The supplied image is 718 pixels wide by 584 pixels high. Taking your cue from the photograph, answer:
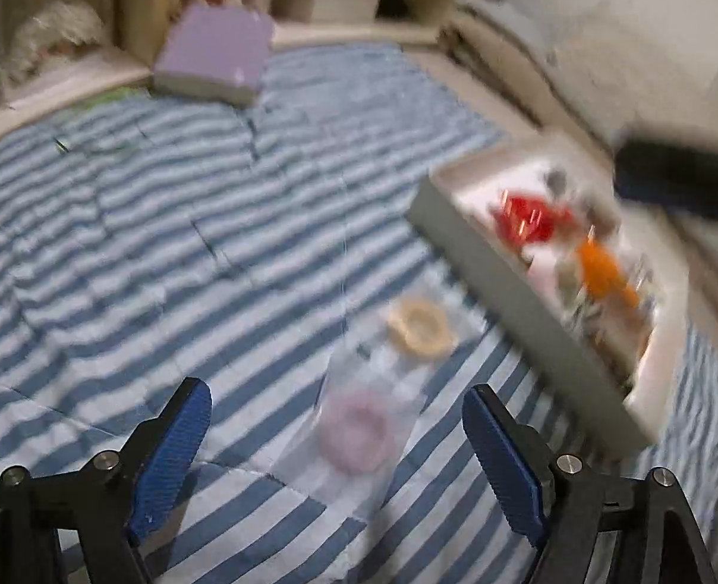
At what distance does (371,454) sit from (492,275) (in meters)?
0.169

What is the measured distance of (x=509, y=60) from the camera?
567 mm

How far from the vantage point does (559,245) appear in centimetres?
35.0

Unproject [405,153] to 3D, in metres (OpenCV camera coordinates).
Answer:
(0.052, -0.152, 0.387)

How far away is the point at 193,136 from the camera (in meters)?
0.301

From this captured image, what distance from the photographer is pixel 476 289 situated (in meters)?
0.306

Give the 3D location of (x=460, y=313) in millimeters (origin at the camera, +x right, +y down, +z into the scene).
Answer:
(82, 17, 291)

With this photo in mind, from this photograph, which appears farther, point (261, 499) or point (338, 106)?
point (338, 106)

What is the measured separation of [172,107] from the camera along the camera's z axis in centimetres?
31.6

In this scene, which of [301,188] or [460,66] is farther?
[460,66]

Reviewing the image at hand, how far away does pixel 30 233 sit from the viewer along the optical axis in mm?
206

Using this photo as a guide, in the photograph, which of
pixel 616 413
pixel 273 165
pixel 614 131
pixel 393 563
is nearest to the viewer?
pixel 393 563

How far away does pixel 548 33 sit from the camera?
595 millimetres

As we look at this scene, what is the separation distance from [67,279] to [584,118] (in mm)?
777

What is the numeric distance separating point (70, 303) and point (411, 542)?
271mm

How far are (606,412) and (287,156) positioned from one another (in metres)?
0.360

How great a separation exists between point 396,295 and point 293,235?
92 millimetres

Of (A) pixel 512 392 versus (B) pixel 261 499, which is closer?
(B) pixel 261 499

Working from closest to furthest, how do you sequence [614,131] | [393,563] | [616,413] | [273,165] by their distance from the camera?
[393,563] < [616,413] < [273,165] < [614,131]

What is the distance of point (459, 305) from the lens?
29.4 centimetres

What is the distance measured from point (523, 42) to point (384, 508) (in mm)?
770

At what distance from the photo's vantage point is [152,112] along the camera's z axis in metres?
0.308

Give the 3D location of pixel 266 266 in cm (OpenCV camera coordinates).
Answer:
(-6.6, -1.8, 26.0)
